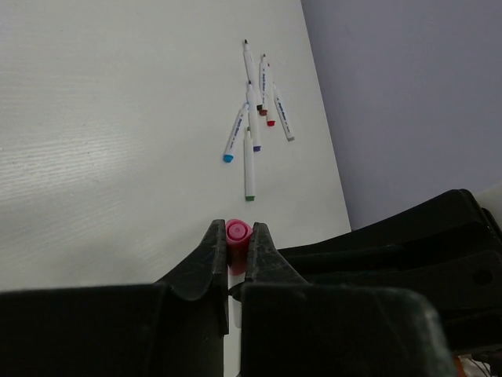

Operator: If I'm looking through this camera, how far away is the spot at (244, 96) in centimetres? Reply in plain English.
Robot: Somewhere near 47.0 cm.
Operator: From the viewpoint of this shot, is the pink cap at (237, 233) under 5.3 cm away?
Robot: no
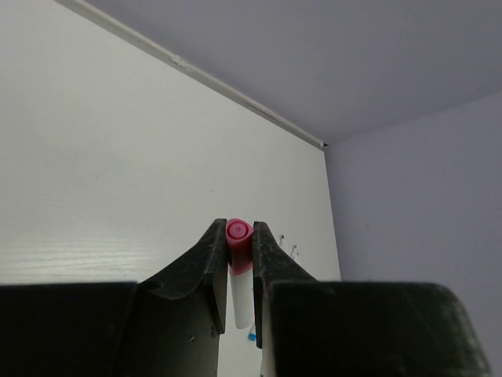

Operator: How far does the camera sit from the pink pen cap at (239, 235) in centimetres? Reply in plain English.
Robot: Close to 12.8 cm.
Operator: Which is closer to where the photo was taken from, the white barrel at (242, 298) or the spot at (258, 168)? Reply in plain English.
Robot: The white barrel at (242, 298) is closer.
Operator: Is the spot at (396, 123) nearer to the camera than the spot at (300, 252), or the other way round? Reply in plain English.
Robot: The spot at (300, 252) is closer.
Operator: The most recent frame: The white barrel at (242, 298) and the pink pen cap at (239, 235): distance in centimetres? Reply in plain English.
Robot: Straight line: 5.9 cm.
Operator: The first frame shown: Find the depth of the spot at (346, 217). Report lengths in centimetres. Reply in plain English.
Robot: Roughly 73.9 cm.
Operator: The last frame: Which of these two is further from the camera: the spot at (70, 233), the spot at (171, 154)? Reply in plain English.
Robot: The spot at (171, 154) is further.
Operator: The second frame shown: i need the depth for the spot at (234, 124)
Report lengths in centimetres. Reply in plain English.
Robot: It's roughly 58.2 cm from the lens.
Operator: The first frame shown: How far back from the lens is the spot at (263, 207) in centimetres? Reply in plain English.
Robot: About 47.6 cm.
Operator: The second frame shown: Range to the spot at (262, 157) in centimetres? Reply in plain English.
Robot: Roughly 63.3 cm.
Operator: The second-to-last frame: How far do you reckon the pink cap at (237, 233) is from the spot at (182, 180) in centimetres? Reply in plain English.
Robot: Roughly 24.7 cm in a straight line.
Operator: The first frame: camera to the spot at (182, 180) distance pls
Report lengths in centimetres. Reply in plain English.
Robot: Around 35.7 cm.
